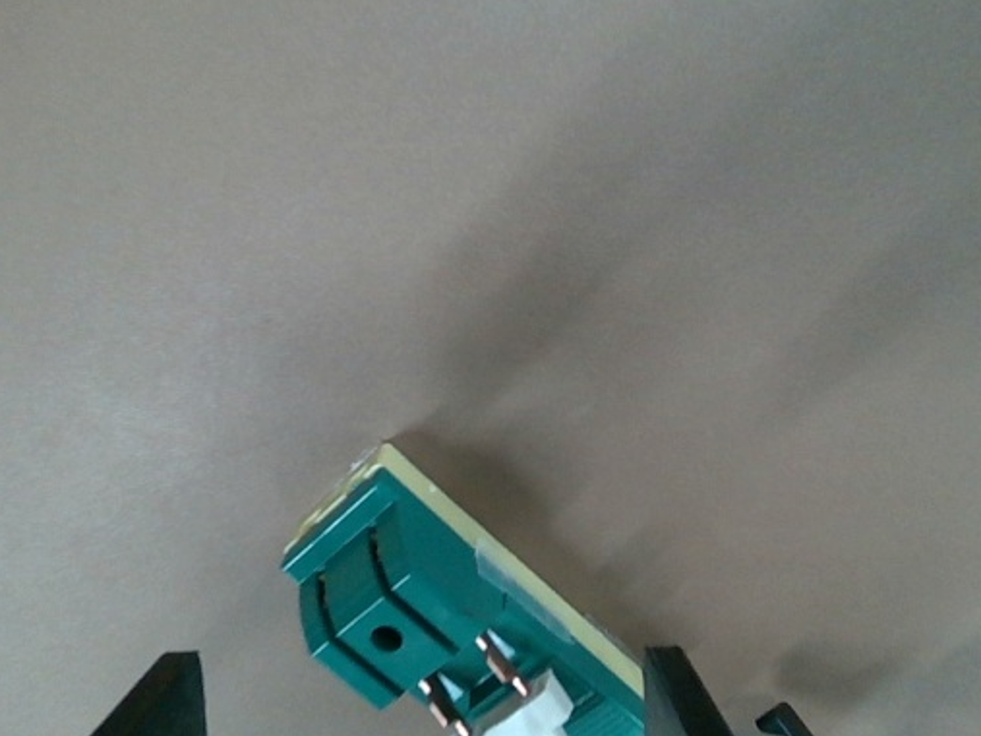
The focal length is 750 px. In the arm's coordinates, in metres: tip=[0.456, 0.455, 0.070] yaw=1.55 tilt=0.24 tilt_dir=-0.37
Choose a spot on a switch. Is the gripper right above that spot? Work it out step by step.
Switch: at (432, 620)
Spot straight below the gripper: (446, 558)
Offset right in the image ≈ -0.003 m
Offset up in the image ≈ -0.012 m
Image right, in the arm's axes = (cos(yaw), sin(yaw)) = (cos(1.55), sin(1.55)) = (0.021, 1.000)
Image up, in the arm's axes = (-sin(yaw), cos(yaw)) = (-1.000, 0.021)
Move = offset right × image right + offset up × image up = -0.003 × (0.021, 1.000) + (-0.012) × (-1.000, 0.021) = (0.012, -0.003) m
Goal = tip + move = (0.456, 0.455) + (0.012, -0.003) = (0.468, 0.452) m
Distance to move = √(0.012² + (-0.003)²) = 0.012 m
Lined up (within 0.02 m)? 0.012 < 0.02, so yes
